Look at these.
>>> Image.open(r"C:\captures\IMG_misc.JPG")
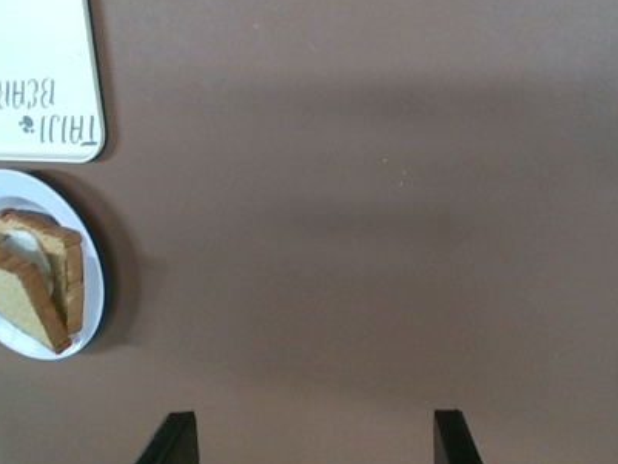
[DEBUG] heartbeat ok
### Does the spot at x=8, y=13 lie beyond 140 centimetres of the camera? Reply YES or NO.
NO

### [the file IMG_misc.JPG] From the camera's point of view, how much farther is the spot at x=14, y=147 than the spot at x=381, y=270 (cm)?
approx. 13.6 centimetres

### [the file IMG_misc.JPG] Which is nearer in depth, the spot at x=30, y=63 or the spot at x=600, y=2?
the spot at x=600, y=2

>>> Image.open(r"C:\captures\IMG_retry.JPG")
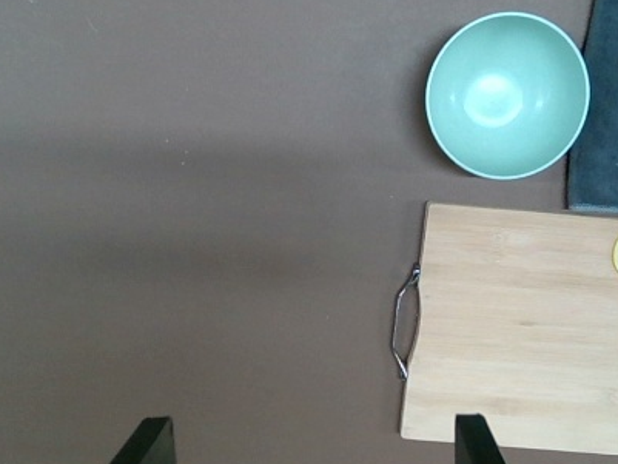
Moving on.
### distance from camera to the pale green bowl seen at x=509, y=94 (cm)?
approx. 50.6 centimetres

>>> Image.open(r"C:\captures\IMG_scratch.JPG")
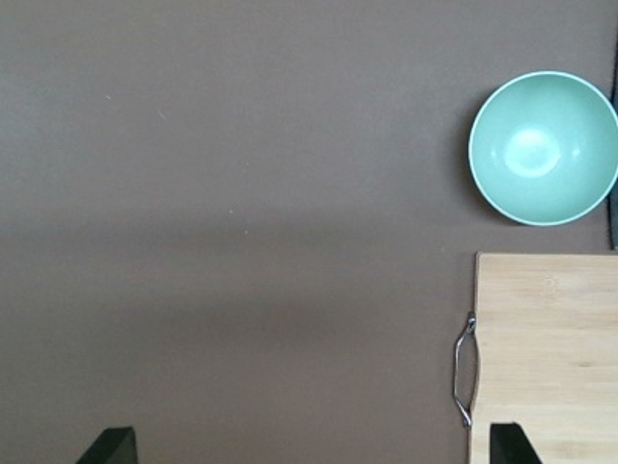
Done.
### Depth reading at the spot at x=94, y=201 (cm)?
approx. 60.6 centimetres

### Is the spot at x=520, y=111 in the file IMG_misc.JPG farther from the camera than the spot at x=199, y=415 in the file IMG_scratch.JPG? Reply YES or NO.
NO

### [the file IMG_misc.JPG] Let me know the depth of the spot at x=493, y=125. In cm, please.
approx. 46.2 centimetres

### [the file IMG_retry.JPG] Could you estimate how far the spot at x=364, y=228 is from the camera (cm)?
approx. 55.1 centimetres

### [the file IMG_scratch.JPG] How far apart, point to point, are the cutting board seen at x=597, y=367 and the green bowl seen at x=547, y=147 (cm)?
approx. 21.8 centimetres

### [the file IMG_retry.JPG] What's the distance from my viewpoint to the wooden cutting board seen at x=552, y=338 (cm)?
approx. 55.3 centimetres

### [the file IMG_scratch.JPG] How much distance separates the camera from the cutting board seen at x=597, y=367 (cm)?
approx. 55.7 centimetres

